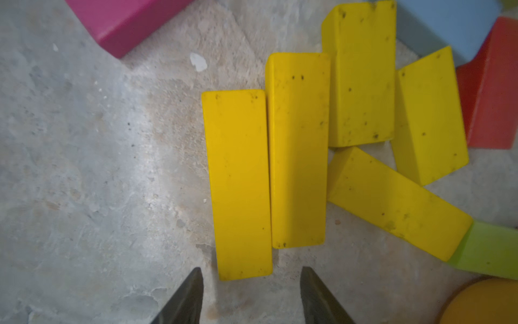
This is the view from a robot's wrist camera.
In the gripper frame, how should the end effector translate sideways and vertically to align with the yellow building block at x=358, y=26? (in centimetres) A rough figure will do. 5 right / 11 up
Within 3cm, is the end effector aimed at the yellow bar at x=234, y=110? nope
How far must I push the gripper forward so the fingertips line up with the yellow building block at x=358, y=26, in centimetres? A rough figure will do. 4
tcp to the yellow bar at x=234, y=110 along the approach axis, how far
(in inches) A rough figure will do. 1
